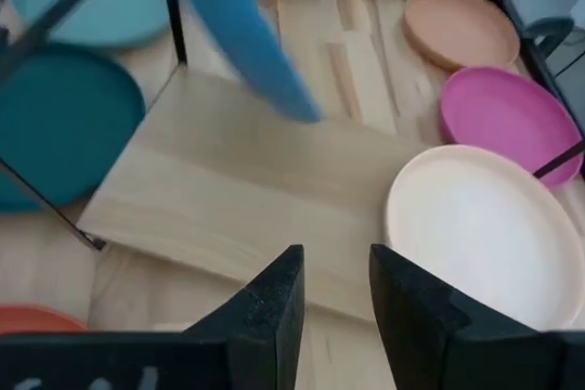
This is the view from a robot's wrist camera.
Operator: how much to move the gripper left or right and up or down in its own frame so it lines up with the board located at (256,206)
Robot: Left 2.2 in, down 2.4 in
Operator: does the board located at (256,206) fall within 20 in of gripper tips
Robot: Yes
